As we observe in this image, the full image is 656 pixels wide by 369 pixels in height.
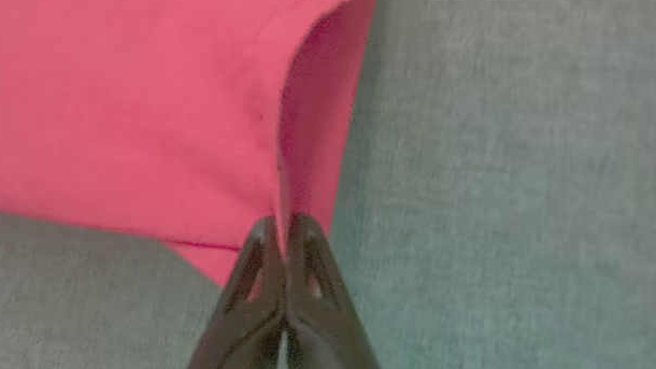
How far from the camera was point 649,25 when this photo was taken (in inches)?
7.14

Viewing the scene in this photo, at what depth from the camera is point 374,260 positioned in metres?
0.161

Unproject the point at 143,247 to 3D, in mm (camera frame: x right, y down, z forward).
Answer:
(-60, 21, 167)

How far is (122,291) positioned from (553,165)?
0.457 feet

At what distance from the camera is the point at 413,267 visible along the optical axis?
0.159 meters

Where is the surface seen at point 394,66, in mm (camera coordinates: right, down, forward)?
(22, -40, 182)

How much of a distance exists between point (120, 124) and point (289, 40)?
6.0cm

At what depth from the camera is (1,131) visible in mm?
168

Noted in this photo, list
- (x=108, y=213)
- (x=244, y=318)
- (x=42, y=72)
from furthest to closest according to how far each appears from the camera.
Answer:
(x=42, y=72) > (x=108, y=213) > (x=244, y=318)

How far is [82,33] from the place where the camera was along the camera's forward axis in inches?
7.24

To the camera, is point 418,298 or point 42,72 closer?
point 418,298

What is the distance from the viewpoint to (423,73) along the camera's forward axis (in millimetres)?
180

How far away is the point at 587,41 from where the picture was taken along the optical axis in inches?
7.10

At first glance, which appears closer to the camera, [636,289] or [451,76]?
[636,289]

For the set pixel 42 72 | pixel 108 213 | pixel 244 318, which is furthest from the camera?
pixel 42 72

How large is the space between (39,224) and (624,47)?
0.202 metres

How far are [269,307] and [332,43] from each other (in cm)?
11.2

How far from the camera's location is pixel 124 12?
18.7 centimetres

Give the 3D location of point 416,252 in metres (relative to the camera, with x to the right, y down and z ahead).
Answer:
(0.026, 0.020, 0.161)

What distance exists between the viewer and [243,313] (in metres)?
0.082

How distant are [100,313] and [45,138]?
60 millimetres

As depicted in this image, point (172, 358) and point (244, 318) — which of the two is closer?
point (244, 318)

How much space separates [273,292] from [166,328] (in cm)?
8.5
